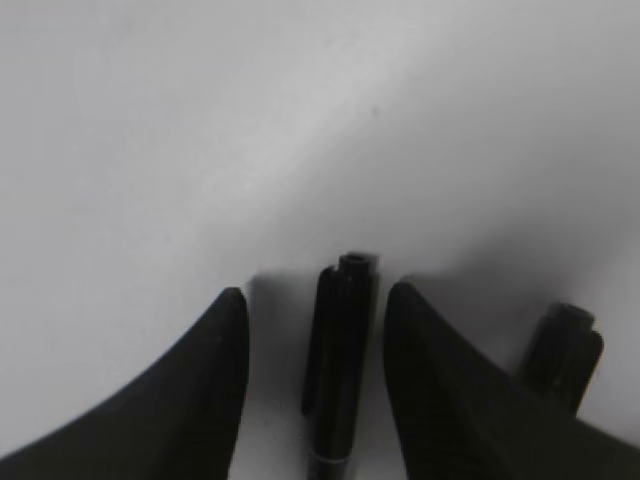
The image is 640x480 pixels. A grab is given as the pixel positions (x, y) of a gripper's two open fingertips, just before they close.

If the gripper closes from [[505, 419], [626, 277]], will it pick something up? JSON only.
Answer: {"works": true}

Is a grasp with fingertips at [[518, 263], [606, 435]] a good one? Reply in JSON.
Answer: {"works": false, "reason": "slips"}

